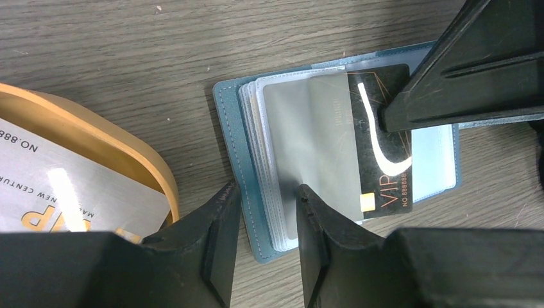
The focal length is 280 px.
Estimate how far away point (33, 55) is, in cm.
12.0
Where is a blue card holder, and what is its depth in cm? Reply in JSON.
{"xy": [408, 54], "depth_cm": 17.0}
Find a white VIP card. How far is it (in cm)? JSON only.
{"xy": [63, 194], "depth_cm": 11.5}
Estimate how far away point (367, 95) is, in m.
0.150
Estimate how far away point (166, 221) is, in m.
0.131
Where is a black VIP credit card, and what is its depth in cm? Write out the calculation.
Location: (384, 147)
Endpoints: (378, 68), (392, 214)
Size in pixels = √((392 - 378)² + (214 - 68)²) = 147 px
True size ≈ 8.5 cm
Depth = focal length · true size / size in pixels = 280 · 8.5 / 147 = 16.2 cm
